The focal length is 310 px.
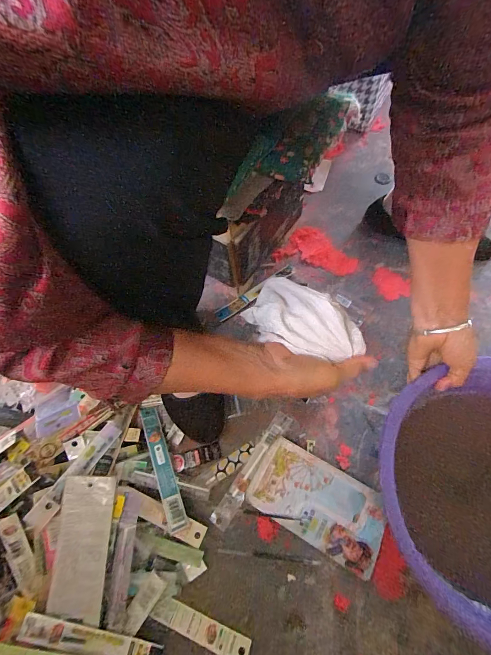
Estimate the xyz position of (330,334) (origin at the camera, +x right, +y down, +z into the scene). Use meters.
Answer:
(0.083, 0.007, 0.303)

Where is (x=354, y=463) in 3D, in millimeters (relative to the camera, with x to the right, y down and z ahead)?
(155, 193, 440)

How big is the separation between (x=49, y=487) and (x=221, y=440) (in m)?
0.229

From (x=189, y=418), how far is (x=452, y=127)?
441mm

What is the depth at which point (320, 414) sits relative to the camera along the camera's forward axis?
473 millimetres

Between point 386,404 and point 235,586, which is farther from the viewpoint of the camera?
point 386,404

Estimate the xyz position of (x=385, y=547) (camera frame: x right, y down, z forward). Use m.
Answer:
(0.180, 0.283, 0.398)

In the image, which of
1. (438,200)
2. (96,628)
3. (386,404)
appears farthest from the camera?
(386,404)

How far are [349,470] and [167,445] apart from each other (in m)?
0.264

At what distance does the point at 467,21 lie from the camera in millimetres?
191

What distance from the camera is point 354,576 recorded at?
1.276ft

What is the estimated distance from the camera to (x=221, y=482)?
1.438ft

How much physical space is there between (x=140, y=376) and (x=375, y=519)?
370 mm

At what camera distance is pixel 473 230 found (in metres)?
0.280

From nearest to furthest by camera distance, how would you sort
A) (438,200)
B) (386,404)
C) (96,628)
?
(438,200)
(96,628)
(386,404)

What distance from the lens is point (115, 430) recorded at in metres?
0.449

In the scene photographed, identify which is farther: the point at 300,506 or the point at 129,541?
the point at 300,506

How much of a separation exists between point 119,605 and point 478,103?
1.967ft

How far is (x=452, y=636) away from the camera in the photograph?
365mm

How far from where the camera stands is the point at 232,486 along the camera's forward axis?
17.14 inches

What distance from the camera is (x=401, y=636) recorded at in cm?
36.6

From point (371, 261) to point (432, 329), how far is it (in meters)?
0.265
